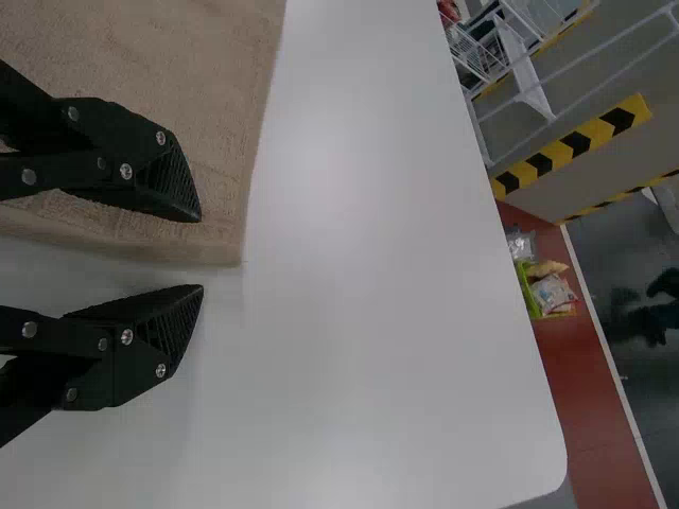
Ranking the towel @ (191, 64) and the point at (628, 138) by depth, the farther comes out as the point at (628, 138).
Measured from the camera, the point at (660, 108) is 1.771m away.
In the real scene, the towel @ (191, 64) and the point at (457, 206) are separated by 0.252m, point to point.
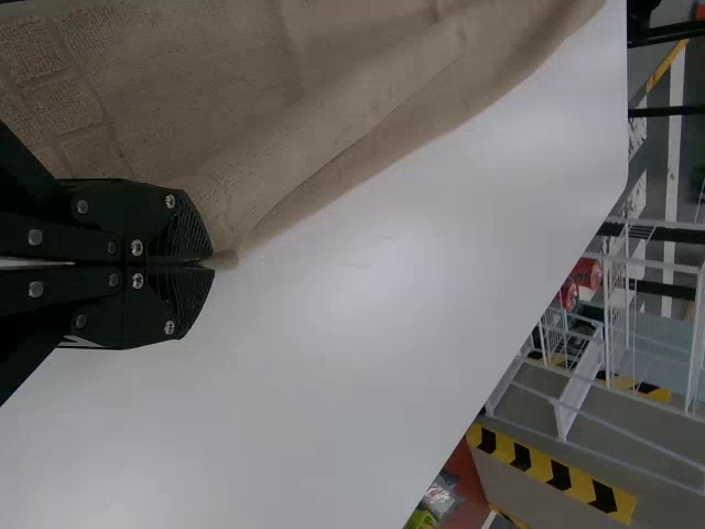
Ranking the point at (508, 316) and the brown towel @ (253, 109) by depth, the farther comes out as the point at (508, 316).
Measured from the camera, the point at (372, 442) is 0.467m away.
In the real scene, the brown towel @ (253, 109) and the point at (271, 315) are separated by 0.160m, point to point.
